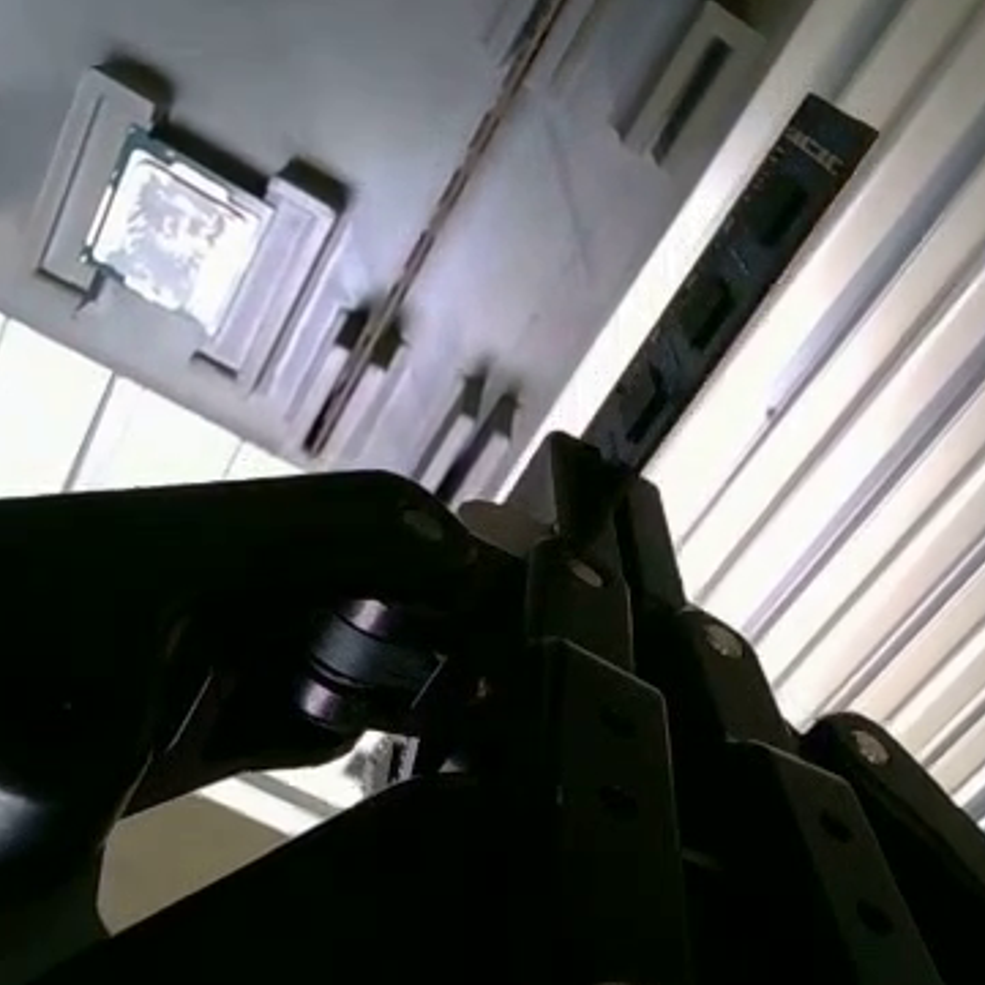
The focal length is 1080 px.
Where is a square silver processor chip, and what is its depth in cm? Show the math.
Position in the image: (178, 233)
Edges: (106, 196), (246, 272)
Apparent size = √((246 − 106)² + (272 − 196)²) = 159 px
Real size ≈ 3.7 cm
Depth = focal length × real size ÷ apparent size = 1080 × 3.7 ÷ 159 = 25.1 cm
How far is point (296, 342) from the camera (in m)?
0.283
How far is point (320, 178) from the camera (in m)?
0.265
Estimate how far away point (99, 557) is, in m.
0.085
